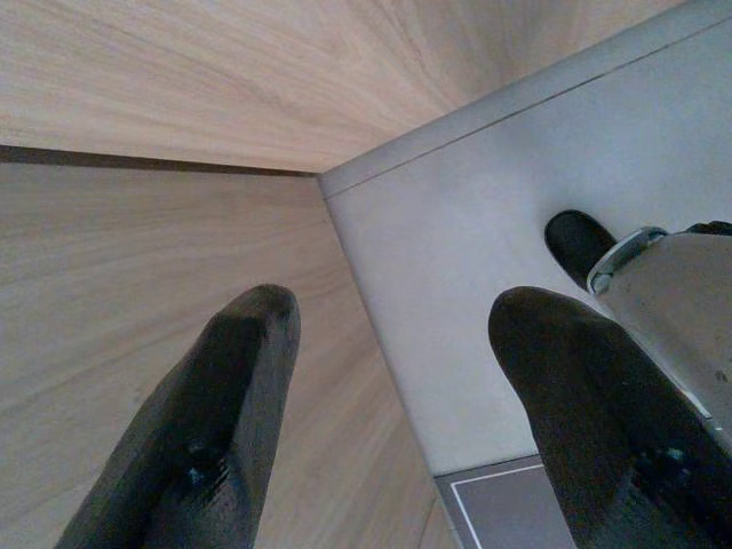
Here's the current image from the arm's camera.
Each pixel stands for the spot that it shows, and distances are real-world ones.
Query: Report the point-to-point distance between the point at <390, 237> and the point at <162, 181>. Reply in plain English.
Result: It's about 14.9 inches.
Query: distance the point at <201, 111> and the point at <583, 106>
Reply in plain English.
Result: 19.3 inches
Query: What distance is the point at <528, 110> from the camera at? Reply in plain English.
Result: 24.1 inches.
